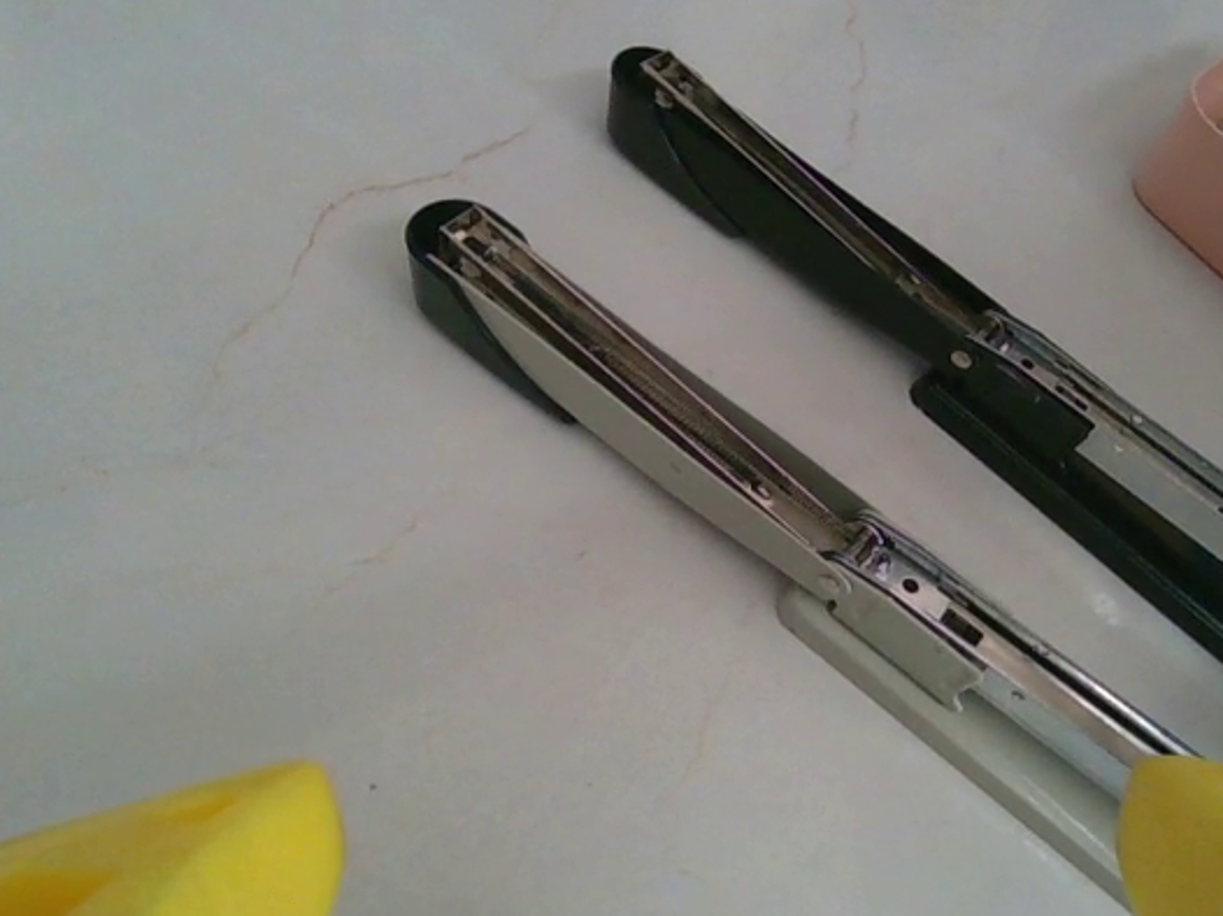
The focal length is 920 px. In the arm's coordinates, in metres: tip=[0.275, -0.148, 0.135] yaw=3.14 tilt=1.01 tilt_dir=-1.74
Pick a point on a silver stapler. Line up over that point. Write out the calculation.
Silver stapler: pixel (670, 408)
Where the gripper would land: (590, 912)
Offset right in the image ≈ 0.010 m
Offset up in the image ≈ 0.112 m
Image right, in the arm's axes = (cos(yaw), sin(yaw)) = (cos(3.14), sin(3.14)) = (-1.000, 0.002)
Image up, in the arm's axes = (-sin(yaw), cos(yaw)) = (-0.002, -1.000)
Move = offset right × image right + offset up × image up = 0.010 × (-1.000, 0.002) + 0.112 × (-0.002, -1.000) = (-0.010, -0.112) m
Goal = tip + move = (0.275, -0.148) + (-0.010, -0.112) = (0.265, -0.260) m
Distance to move = √((-0.010)² + (-0.112)²) = 0.112 m
Already lined up (within 0.02 m)? 0.112 ≥ 0.02, so no
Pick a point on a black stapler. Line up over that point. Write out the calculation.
Black stapler: pixel (900, 294)
Where the gripper would land: (590, 912)
Offset right in the image ≈ 0.077 m
Offset up in the image ≈ 0.161 m
Image right, in the arm's axes = (cos(yaw), sin(yaw)) = (cos(3.14), sin(3.14)) = (-1.000, 0.002)
Image up, in the arm's axes = (-sin(yaw), cos(yaw)) = (-0.002, -1.000)
Move = offset right × image right + offset up × image up = 0.077 × (-1.000, 0.002) + 0.161 × (-0.002, -1.000) = (-0.077, -0.161) m
Goal = tip + move = (0.275, -0.148) + (-0.077, -0.161) = (0.198, -0.309) m
Distance to move = √((-0.077)² + (-0.161)²) = 0.178 m
Already lined up (within 0.02 m)? 0.178 ≥ 0.02, so no
